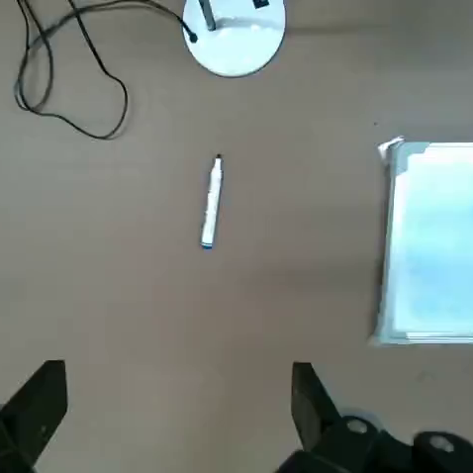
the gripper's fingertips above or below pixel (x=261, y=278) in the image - below
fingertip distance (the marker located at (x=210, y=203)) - 41.6 cm
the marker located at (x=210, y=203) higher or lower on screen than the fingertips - higher
